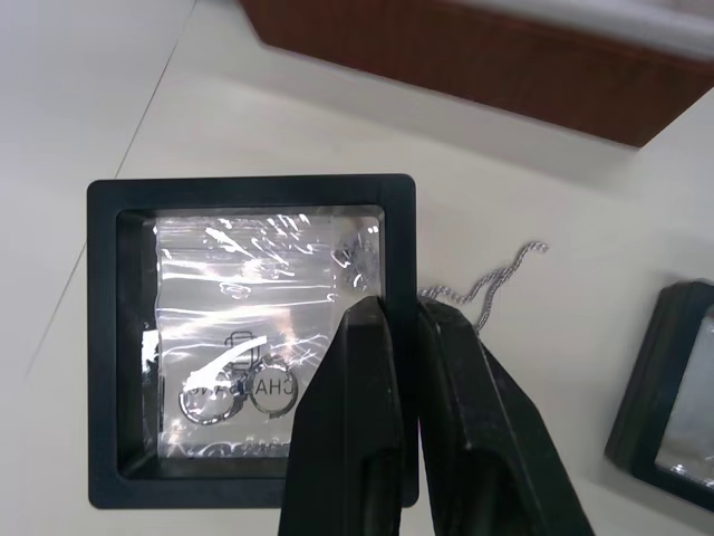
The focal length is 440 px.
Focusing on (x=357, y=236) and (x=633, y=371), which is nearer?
(x=357, y=236)

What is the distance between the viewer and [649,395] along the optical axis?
0.502 feet

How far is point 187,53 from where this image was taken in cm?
21.9

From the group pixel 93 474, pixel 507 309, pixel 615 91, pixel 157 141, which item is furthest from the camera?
pixel 157 141

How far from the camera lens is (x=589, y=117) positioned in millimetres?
163

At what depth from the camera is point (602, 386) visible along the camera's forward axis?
0.163m

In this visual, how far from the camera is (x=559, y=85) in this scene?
0.489ft

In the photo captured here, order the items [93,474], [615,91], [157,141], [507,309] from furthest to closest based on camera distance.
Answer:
[157,141]
[507,309]
[615,91]
[93,474]

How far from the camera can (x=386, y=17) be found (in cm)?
15.0

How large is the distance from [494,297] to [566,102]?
7.7 cm

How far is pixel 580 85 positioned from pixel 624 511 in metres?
0.150

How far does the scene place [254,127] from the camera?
0.674 feet

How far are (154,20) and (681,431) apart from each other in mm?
296

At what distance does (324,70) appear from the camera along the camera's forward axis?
0.203 metres

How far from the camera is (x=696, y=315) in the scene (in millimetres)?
155

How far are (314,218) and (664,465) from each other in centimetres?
15.1

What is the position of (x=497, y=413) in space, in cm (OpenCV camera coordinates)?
(2.0, 2.0, 6.2)

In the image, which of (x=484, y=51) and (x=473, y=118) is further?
(x=473, y=118)

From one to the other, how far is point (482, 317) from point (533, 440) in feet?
0.383

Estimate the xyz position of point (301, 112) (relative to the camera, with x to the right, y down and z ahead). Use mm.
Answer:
(-25, -72, 202)

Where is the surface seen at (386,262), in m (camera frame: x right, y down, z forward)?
(0.006, -0.001, 0.094)

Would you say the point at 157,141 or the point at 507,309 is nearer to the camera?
the point at 507,309
